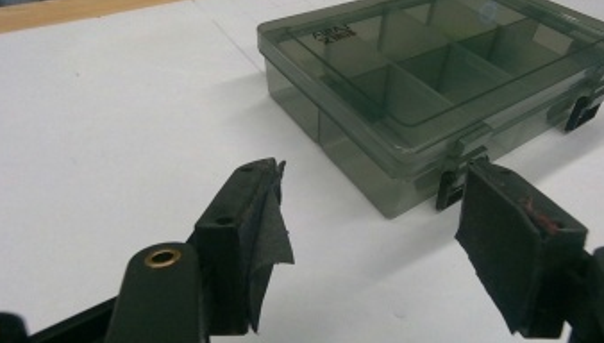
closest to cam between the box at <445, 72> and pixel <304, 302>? I'd say pixel <304, 302>.
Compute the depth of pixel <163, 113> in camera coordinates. I'd say 9.8 inches.
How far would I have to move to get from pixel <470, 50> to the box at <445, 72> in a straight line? About 1.1 inches apart.
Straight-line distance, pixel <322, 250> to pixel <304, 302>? Best guess: 1.0 inches.
